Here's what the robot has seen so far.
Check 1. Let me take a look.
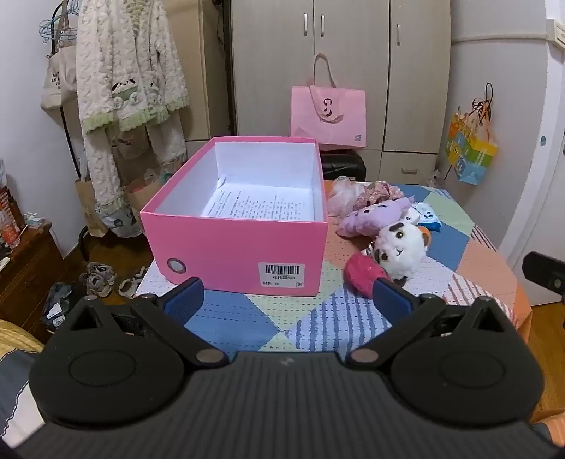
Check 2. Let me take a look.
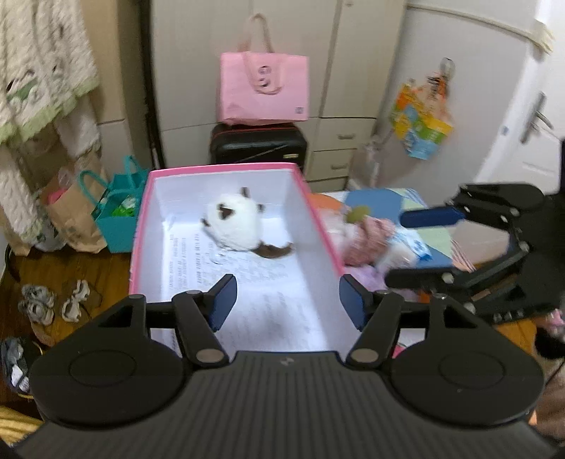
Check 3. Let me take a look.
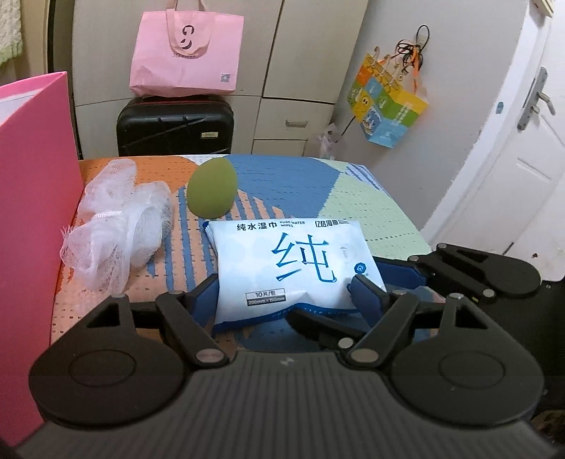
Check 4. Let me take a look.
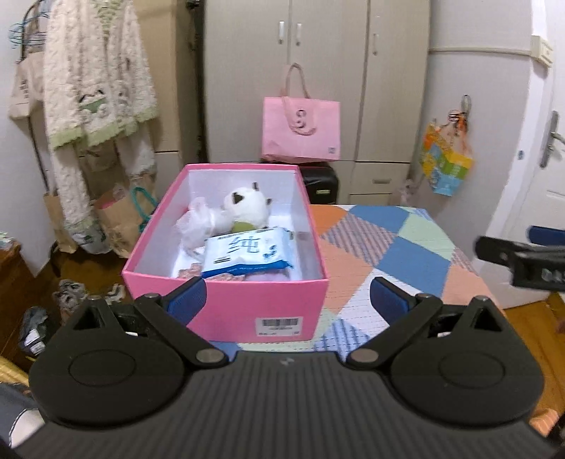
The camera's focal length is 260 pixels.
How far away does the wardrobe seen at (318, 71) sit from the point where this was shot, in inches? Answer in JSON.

{"estimate_in": 39}

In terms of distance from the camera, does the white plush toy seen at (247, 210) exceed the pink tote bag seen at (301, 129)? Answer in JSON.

{"estimate": false}

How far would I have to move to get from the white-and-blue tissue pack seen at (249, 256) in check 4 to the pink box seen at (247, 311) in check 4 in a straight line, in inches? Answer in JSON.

{"estimate_in": 4}

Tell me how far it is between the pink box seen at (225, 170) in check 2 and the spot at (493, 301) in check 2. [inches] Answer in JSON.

{"estimate_in": 13}

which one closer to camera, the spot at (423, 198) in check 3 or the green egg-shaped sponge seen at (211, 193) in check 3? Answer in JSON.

{"estimate": "green egg-shaped sponge seen at (211, 193) in check 3"}

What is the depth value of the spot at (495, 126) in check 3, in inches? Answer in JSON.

{"estimate_in": 19}

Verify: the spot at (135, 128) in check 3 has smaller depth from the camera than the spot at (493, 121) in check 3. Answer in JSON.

{"estimate": false}

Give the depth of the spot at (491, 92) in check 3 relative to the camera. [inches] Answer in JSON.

{"estimate_in": 17}

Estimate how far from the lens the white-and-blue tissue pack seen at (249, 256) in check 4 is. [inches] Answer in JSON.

{"estimate_in": 13}

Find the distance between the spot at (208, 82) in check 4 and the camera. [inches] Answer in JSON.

{"estimate_in": 38}

